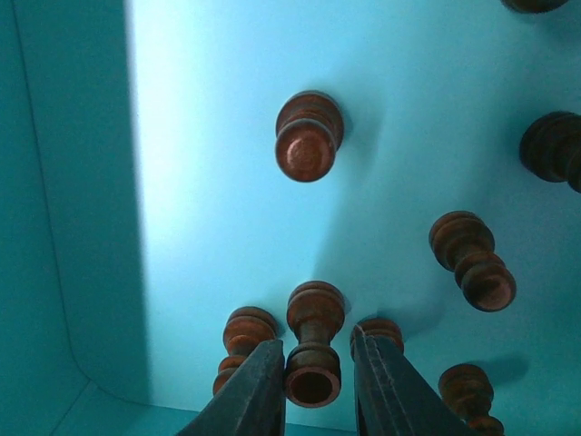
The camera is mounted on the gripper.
(1) The point at (450, 355) is how far from the camera, in metres?
Solution: 0.117 m
(2) Between the point at (578, 379) and the point at (225, 408), how far is it, in metres?
Solution: 0.118 m
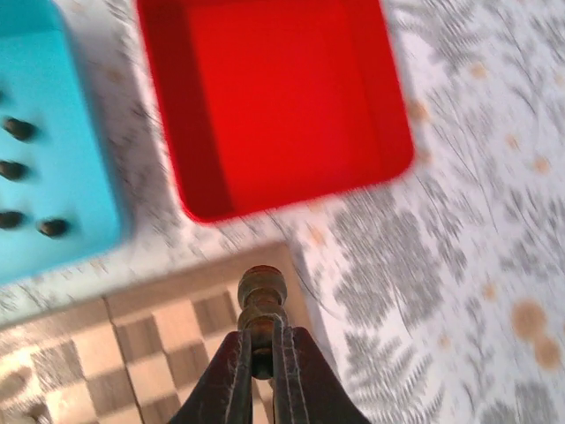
(3) The point at (88, 218) is how far from the camera, in metres?
Solution: 0.291 m
(4) Between the point at (92, 201) and the point at (539, 228), how far is it, in metres?
Solution: 0.422 m
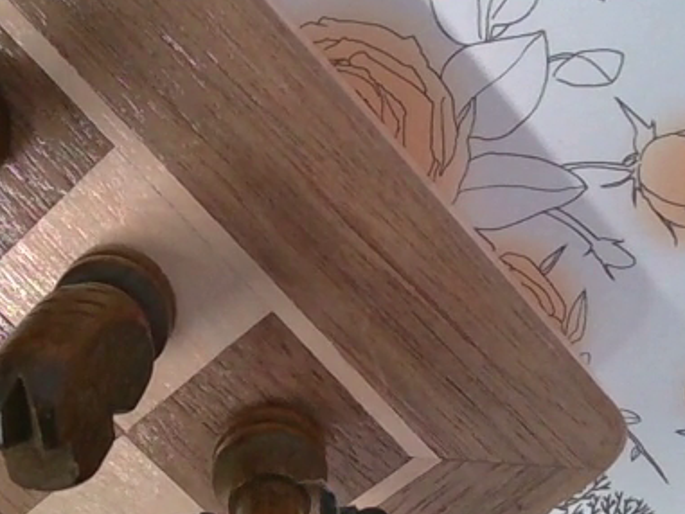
(5) The point at (308, 340) is how far from the camera, in metres?
Solution: 0.108 m
(6) Between the point at (4, 313) and the point at (601, 81), how far is it, in metres?
Solution: 0.096 m
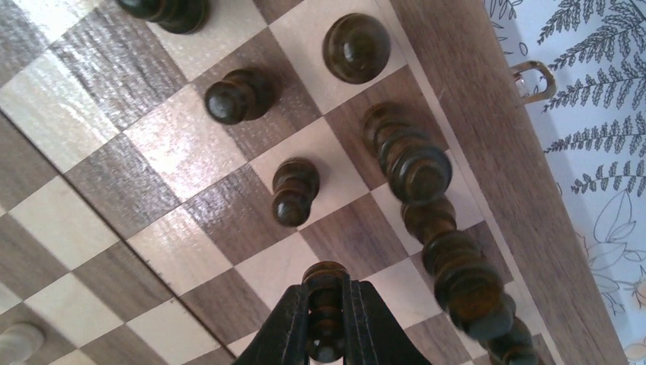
(7) The point at (564, 157) is how far from the camera, in metres?
Solution: 0.131 m
(8) Between the point at (415, 232) and the point at (55, 138), how far is it, in metres?
Solution: 0.122 m
